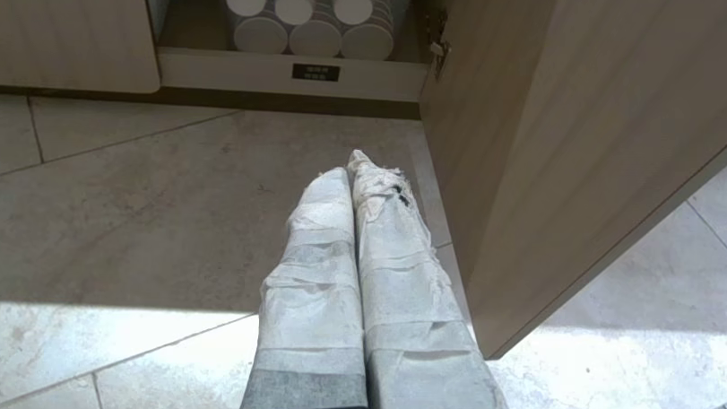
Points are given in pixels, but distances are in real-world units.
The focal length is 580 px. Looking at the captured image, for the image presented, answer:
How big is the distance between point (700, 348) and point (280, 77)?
71.6cm

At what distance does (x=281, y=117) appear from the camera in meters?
0.950

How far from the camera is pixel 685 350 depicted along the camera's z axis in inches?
32.82

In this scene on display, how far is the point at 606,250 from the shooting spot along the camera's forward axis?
18.82 inches

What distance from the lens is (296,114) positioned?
0.958 m

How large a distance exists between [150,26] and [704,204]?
90.3 centimetres

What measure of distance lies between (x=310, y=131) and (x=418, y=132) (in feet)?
0.592

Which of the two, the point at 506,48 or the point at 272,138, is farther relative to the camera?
the point at 272,138

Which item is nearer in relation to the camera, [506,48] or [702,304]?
[506,48]

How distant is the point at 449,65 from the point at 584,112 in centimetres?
33.3

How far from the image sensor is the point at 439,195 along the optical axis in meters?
0.903

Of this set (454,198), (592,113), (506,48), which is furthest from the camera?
(454,198)

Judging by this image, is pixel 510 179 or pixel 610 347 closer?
pixel 510 179

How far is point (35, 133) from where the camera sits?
85.0cm

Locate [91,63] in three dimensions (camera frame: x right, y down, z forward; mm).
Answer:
(-398, -207, 807)

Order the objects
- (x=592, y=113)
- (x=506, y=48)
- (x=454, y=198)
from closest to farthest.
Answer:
(x=592, y=113) → (x=506, y=48) → (x=454, y=198)

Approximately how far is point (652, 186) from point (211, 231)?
573mm

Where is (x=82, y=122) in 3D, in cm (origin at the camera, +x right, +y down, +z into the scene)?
(-44.9, -13.1, 87.5)

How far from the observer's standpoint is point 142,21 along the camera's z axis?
0.749 metres

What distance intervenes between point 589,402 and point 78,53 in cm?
84.3

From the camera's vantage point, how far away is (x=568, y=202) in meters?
0.518

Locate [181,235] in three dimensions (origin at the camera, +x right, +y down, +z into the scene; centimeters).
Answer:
(-26.1, 4.4, 79.9)

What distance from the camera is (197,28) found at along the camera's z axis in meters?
0.887
